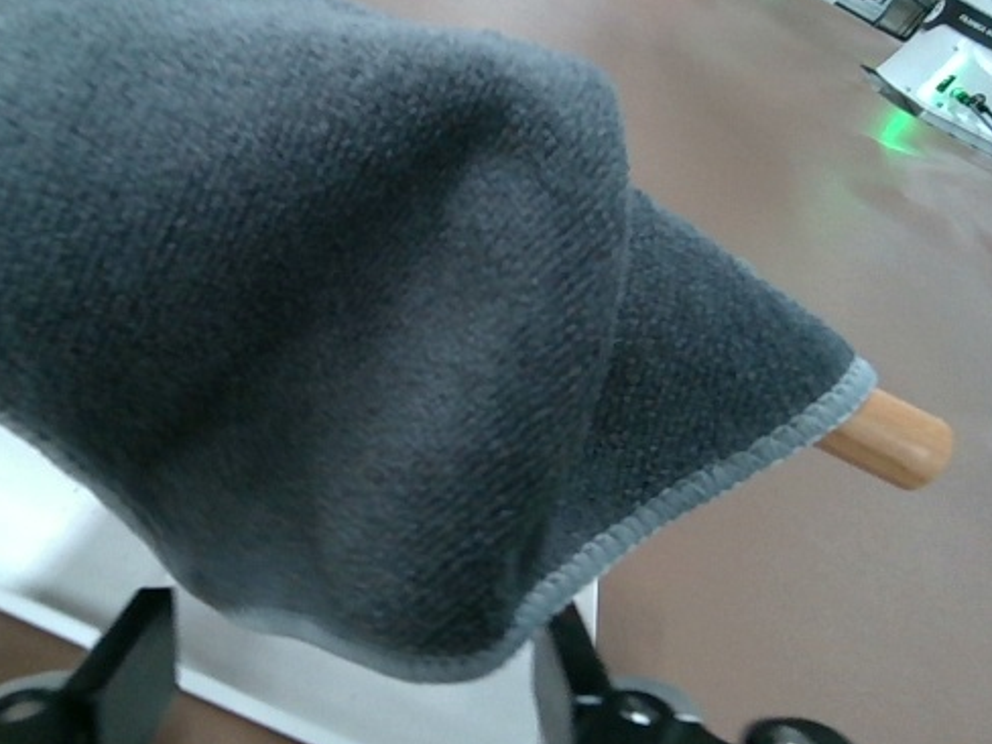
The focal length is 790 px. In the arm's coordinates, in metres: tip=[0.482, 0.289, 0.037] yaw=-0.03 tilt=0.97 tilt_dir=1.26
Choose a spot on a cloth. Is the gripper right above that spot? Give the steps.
Cloth: at (277, 291)
Where the gripper would land: (355, 617)
Offset right in the picture ≈ -0.038 m
Offset up in the picture ≈ 0.005 m
Picture right, in the arm's axes = (cos(yaw), sin(yaw)) = (cos(-0.03), sin(-0.03)) = (1.000, -0.030)
Picture up, in the arm's axes = (-sin(yaw), cos(yaw)) = (0.030, 1.000)
Move = offset right × picture right + offset up × picture up = -0.038 × (1.000, -0.030) + 0.005 × (0.030, 1.000) = (-0.038, 0.006) m
Target = tip + move = (0.482, 0.289) + (-0.038, 0.006) = (0.444, 0.295) m
Length of the move = √((-0.038)² + 0.006²) = 0.038 m
Lined up (within 0.02 m)? 0.038 ≥ 0.02, so no
